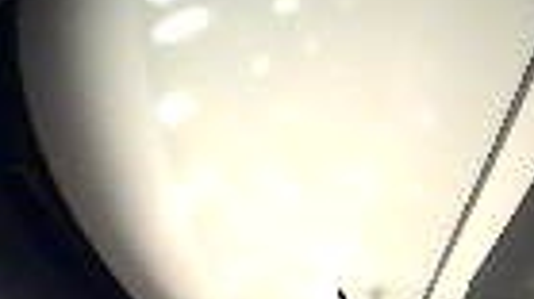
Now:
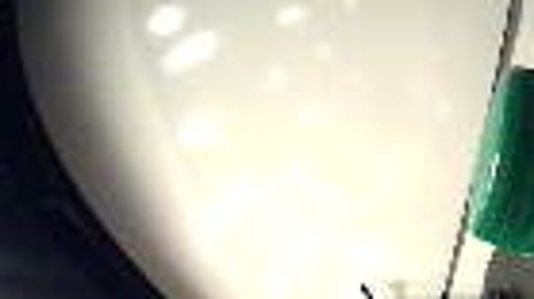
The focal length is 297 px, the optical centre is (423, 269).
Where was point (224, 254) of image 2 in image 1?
[191, 244]
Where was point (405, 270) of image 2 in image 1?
[382, 278]
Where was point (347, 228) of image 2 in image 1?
[331, 229]
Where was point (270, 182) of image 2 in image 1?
[255, 172]
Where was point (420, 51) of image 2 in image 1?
[442, 62]
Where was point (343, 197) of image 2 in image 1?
[333, 197]
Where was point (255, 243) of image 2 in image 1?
[227, 235]
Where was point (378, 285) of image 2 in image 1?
[353, 291]
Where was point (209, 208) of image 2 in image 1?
[182, 194]
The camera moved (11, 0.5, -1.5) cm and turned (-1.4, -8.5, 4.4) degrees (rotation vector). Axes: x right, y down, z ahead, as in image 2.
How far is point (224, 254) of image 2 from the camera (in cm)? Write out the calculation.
Same point in image 1: (191, 244)
Lens distortion: too large to triangulate
Depth ≈ 159.8 cm
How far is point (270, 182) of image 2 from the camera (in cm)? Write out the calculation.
Same point in image 1: (255, 172)
Lens distortion: too large to triangulate
Depth ≈ 110.4 cm
